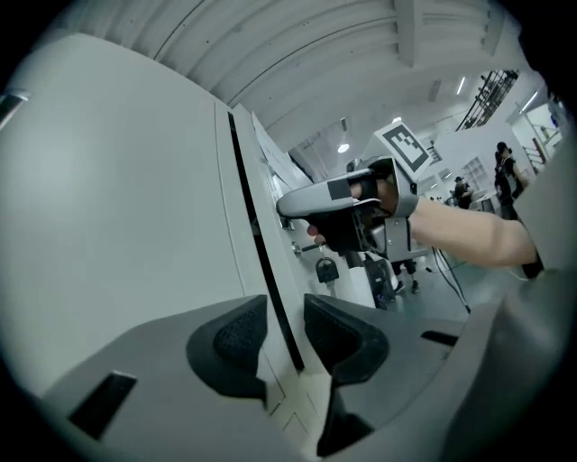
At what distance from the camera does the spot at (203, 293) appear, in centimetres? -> Roughly 8.1 cm.
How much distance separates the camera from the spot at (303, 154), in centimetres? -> Roughly 456.4 cm.
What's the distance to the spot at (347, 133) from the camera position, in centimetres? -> Approximately 449.6 cm.
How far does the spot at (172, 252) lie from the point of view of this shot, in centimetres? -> Roughly 7.4 cm from the viewpoint.
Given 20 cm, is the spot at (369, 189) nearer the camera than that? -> Yes.
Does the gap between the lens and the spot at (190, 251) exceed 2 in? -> Yes.
